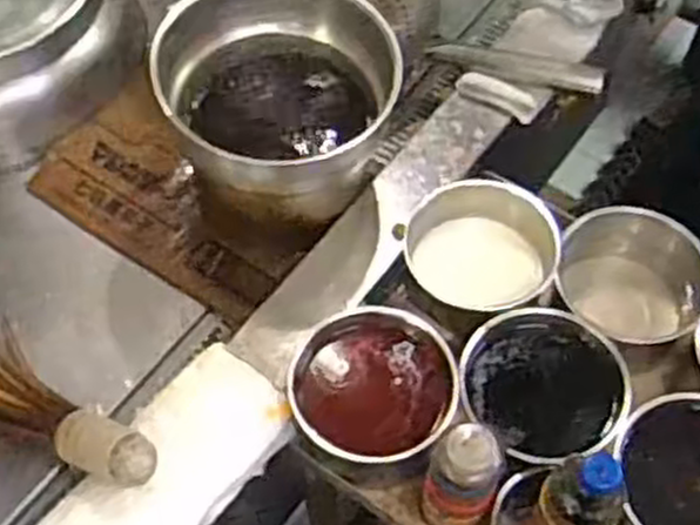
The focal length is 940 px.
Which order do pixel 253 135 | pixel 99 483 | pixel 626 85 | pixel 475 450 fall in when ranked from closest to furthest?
pixel 475 450
pixel 99 483
pixel 253 135
pixel 626 85

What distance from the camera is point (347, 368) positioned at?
2.922ft

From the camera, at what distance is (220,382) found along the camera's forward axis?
0.90m

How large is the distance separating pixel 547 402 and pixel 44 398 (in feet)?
1.68

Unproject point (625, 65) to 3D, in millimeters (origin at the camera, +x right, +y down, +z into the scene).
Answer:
(569, -405, 1950)

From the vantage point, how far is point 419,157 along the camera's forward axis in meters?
1.09

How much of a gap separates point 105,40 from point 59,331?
1.203 ft

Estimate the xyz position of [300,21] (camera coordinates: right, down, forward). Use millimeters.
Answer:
(-49, -239, 951)

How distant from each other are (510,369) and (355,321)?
0.16 m

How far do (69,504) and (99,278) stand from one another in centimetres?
29.9

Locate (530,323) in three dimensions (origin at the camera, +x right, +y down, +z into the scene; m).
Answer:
(0.176, 0.060, 0.911)

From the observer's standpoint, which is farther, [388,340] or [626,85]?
[626,85]

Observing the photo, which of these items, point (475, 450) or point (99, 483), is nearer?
point (475, 450)

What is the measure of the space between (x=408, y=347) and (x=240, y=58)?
0.37 meters

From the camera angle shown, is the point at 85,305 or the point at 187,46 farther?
the point at 85,305

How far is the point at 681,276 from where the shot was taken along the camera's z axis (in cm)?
99.1

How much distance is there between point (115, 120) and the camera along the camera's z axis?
1160 mm

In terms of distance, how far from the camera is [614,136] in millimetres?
2075

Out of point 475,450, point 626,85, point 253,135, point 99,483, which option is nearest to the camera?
point 475,450

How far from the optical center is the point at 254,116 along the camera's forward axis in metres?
1.05

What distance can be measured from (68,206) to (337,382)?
1.417 feet

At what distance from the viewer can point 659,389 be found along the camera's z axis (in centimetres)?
93.5

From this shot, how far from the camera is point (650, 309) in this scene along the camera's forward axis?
1008 mm
